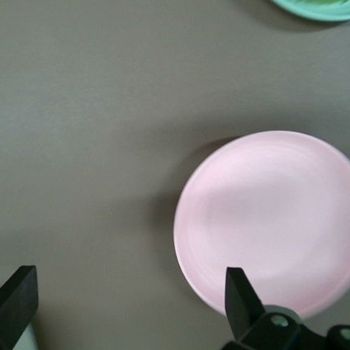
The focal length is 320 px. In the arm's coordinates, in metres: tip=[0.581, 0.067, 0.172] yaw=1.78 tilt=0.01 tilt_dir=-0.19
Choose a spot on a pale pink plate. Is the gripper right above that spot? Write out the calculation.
Pale pink plate: pixel (274, 220)
Going straight down, the gripper lands at: (142, 207)
Offset right in the picture ≈ 0.140 m
Offset up in the picture ≈ -0.015 m
Picture right, in the arm's axes = (cos(yaw), sin(yaw)) = (cos(1.78), sin(1.78)) = (-0.208, 0.978)
Picture up, in the arm's axes = (-sin(yaw), cos(yaw)) = (-0.978, -0.208)
Move = offset right × picture right + offset up × picture up = 0.140 × (-0.208, 0.978) + (-0.015) × (-0.978, -0.208) = (-0.014, 0.140) m
Goal = tip + move = (0.581, 0.067) + (-0.014, 0.140) = (0.567, 0.207) m
Length of the move = √((-0.014)² + 0.140²) = 0.141 m
Lined up (within 0.02 m)? 0.141 ≥ 0.02, so no
